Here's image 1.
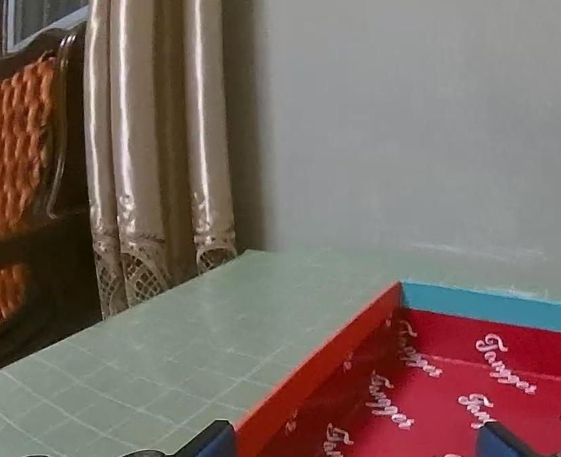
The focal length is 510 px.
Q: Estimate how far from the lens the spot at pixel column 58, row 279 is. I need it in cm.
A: Roughly 75.6 cm.
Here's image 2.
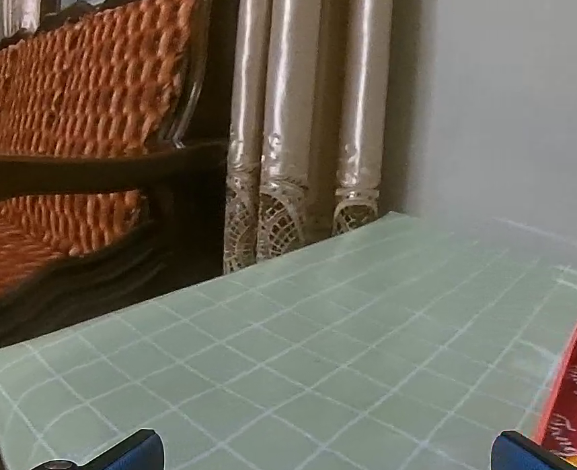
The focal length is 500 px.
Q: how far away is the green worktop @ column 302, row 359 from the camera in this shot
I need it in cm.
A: Roughly 30.3 cm.
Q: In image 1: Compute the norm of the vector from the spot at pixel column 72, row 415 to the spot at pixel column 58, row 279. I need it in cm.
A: Roughly 49.4 cm.
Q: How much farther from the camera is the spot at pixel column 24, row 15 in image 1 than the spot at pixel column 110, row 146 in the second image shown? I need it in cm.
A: 42.3 cm.
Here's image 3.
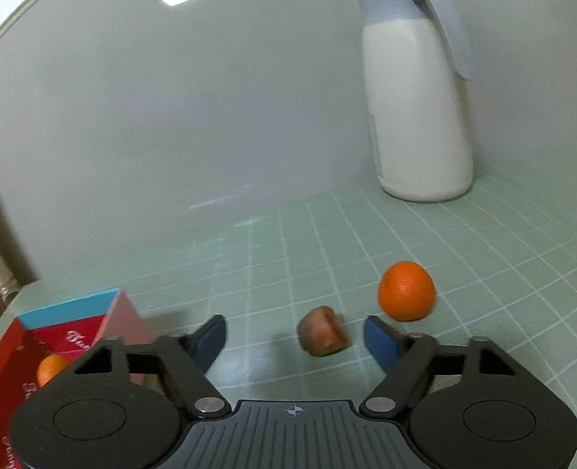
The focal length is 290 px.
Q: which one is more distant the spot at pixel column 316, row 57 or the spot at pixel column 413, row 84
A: The spot at pixel column 316, row 57.
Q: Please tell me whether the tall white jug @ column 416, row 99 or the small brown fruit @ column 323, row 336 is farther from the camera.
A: The tall white jug.
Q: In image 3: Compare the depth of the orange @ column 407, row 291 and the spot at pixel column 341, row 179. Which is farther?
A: The spot at pixel column 341, row 179.
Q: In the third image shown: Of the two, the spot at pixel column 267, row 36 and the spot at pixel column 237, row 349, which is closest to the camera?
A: The spot at pixel column 237, row 349.
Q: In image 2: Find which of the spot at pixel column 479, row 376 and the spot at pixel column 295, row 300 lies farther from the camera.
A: The spot at pixel column 295, row 300.
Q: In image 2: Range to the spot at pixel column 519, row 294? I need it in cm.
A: Roughly 42.0 cm.
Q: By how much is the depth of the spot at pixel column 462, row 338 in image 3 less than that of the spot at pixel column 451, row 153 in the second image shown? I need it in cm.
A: 50.7 cm.
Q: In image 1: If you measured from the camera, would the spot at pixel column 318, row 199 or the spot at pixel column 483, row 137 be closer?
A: The spot at pixel column 483, row 137.
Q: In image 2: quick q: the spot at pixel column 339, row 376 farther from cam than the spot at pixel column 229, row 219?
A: No.
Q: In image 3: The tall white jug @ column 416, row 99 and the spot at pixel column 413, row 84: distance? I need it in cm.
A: Roughly 1.6 cm.
